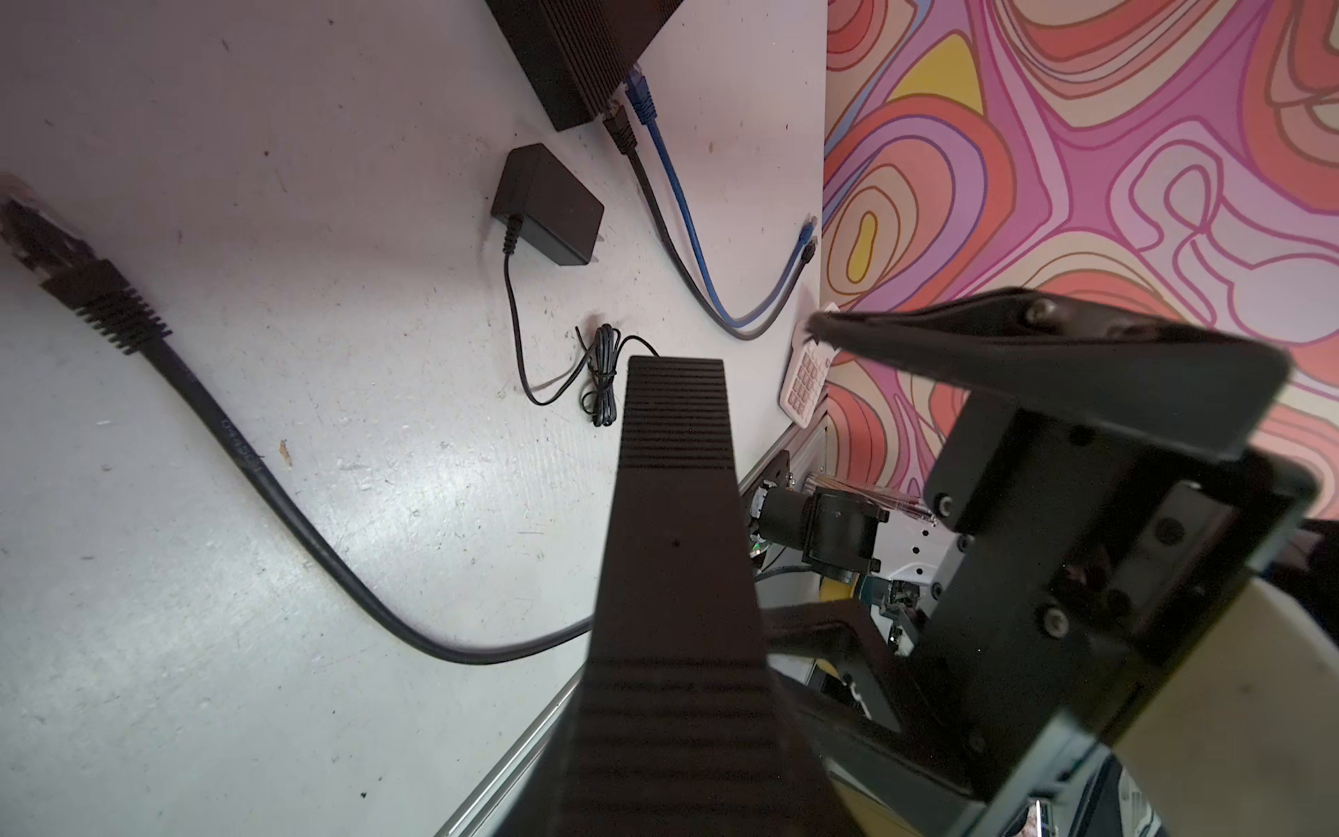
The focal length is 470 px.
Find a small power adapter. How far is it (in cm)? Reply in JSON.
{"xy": [541, 193], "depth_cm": 22.6}
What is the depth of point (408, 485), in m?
0.216
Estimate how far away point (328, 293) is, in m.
0.179
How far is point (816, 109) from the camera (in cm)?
59.1
